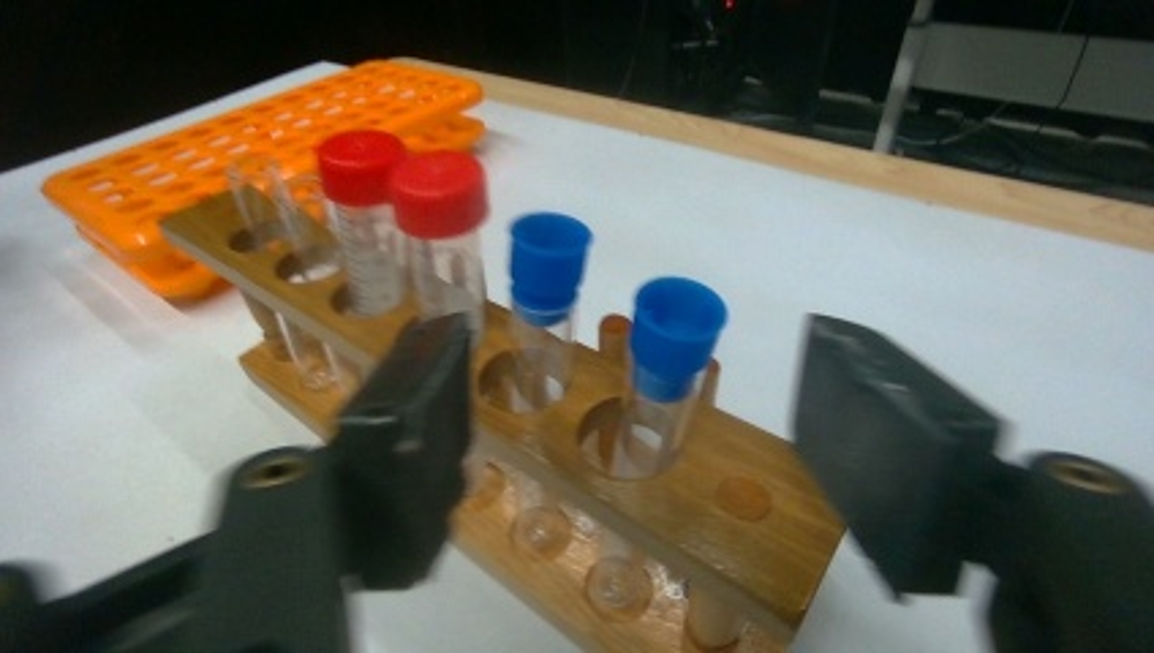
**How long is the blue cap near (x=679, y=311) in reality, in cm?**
2.2 cm

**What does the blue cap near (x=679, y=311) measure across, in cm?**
1.4 cm

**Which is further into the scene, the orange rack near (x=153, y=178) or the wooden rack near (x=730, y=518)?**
the orange rack

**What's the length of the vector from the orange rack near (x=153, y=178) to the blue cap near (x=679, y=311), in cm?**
35.2 cm

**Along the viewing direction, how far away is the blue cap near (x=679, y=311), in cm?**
10.4 cm

